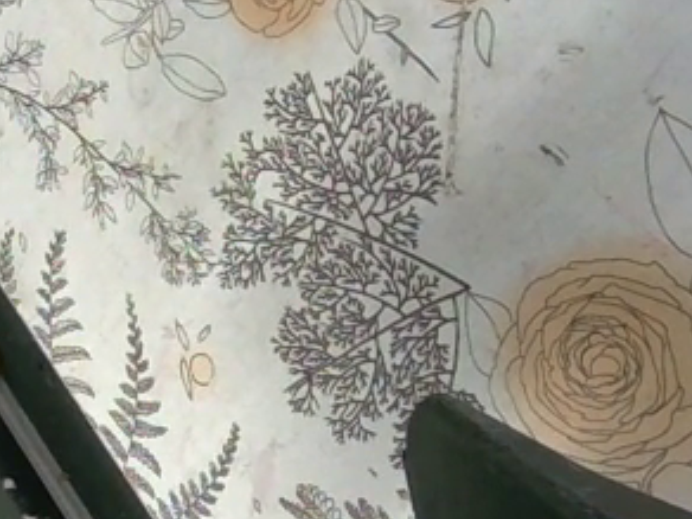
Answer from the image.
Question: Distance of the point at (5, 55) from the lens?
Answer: 269 mm.

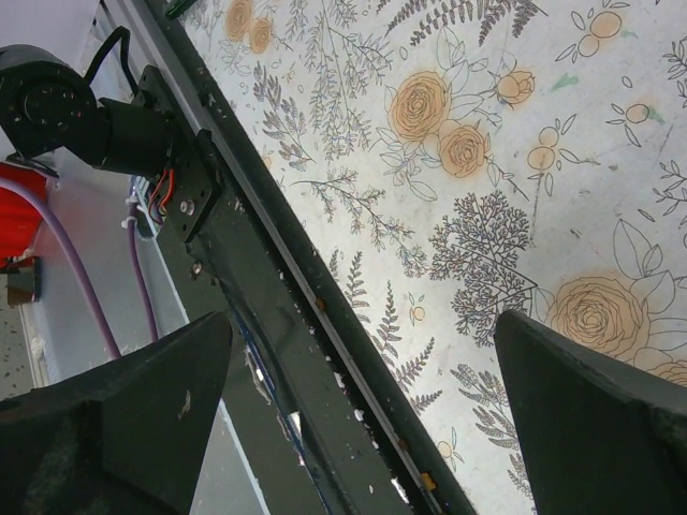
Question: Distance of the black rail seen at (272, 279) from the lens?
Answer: 346 mm.

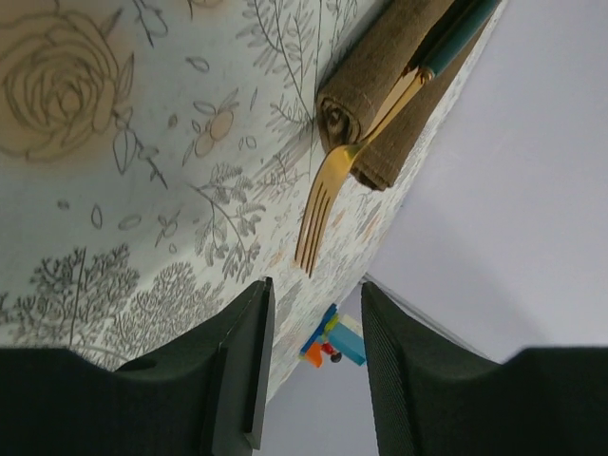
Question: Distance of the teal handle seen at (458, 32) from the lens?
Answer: 192 mm.

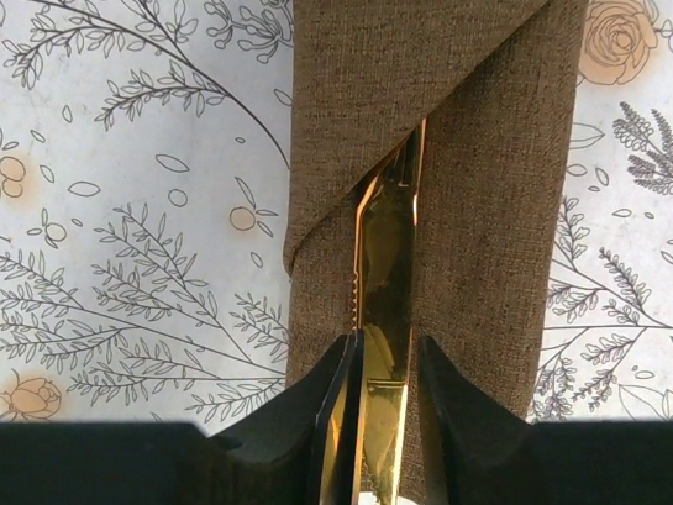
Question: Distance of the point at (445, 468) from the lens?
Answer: 71 mm.

